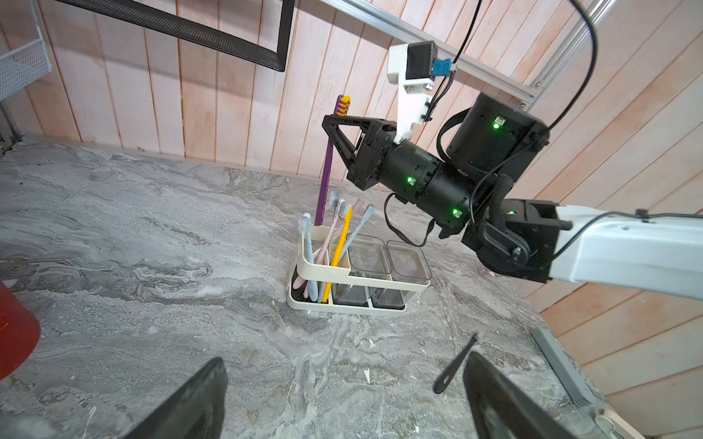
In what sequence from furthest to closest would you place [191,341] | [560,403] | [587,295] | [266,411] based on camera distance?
[587,295]
[560,403]
[191,341]
[266,411]

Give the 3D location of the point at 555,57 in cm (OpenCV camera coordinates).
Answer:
(57.8, -42.9, 67.5)

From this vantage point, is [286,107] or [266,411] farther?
[286,107]

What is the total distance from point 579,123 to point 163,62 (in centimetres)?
97.6

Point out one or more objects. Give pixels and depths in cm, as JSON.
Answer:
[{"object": "yellow brush", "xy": [340, 243], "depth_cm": 34.7}]

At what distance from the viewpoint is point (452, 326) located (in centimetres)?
50.3

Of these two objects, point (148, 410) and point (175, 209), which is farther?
point (175, 209)

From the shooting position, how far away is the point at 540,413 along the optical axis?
0.064 metres

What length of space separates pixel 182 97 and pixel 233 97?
97 mm

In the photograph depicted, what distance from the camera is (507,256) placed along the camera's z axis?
0.225m

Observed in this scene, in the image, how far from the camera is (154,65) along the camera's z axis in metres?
0.466

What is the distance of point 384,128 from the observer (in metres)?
0.265

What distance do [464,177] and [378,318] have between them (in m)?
0.297

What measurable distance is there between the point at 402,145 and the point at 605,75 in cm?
72.2

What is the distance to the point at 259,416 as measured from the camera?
30.0 centimetres

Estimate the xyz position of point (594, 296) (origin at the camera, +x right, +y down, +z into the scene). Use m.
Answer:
(0.612, 0.165, 0.603)

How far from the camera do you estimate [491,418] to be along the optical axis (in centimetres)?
7.9

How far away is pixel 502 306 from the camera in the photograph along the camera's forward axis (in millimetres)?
598
